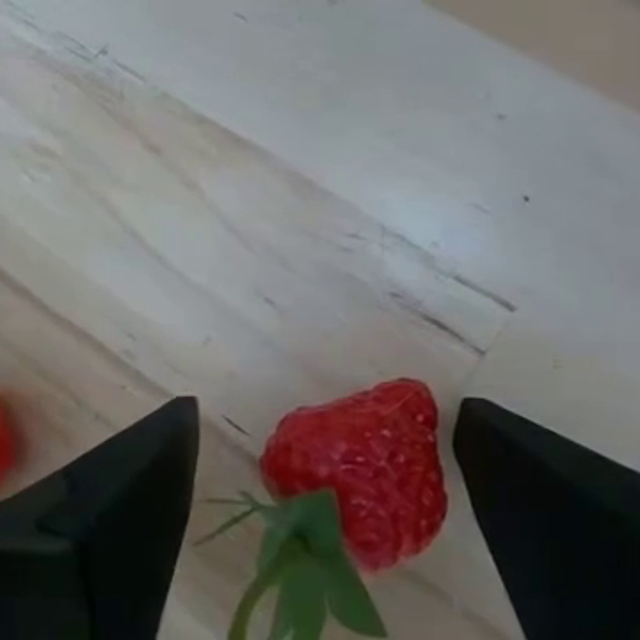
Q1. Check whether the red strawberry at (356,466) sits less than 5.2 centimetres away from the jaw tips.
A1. yes

